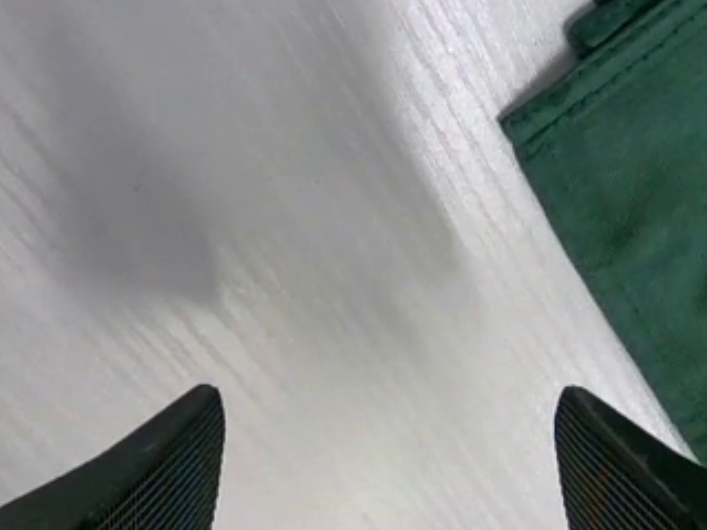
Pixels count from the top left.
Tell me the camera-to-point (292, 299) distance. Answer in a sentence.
Point (292, 299) lies at roughly 17.2 cm from the camera.

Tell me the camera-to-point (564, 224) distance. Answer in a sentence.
Point (564, 224) lies at roughly 17.4 cm from the camera.

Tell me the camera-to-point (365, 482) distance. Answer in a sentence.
Point (365, 482) lies at roughly 19.5 cm from the camera.

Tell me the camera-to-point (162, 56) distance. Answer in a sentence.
Point (162, 56) lies at roughly 14.8 cm from the camera.

